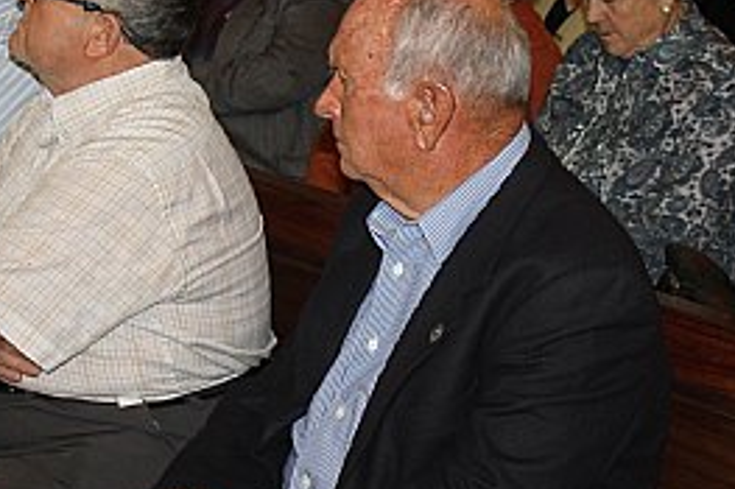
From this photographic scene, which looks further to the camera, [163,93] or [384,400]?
[163,93]

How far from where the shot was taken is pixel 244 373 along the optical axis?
11.2ft

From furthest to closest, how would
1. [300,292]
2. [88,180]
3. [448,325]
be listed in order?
[300,292], [88,180], [448,325]

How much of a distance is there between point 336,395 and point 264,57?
7.64ft

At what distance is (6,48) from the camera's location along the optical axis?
12.5 ft

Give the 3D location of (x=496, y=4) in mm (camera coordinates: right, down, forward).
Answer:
(162, -302, 2761)

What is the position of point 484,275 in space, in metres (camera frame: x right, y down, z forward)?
(0.14, 0.04, 2.66)

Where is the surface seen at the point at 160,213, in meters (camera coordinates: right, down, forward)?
(-0.30, -0.04, 3.18)

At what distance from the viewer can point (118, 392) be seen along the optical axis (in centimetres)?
330

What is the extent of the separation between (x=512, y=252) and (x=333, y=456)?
411 mm

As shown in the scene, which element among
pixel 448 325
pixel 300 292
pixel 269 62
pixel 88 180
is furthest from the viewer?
pixel 269 62

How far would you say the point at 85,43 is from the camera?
131 inches

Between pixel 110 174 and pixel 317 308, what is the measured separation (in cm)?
41

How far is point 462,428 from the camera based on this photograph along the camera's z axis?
2657mm

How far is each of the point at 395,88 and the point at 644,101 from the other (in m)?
1.45

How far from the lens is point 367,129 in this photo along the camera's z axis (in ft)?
8.97

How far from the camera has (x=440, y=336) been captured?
267 cm

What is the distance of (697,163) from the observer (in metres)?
4.01

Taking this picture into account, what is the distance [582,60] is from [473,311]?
5.65 feet

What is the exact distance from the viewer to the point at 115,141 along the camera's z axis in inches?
127

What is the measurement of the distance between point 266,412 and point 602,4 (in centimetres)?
143

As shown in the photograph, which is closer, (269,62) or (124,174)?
(124,174)

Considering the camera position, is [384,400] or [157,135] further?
[157,135]
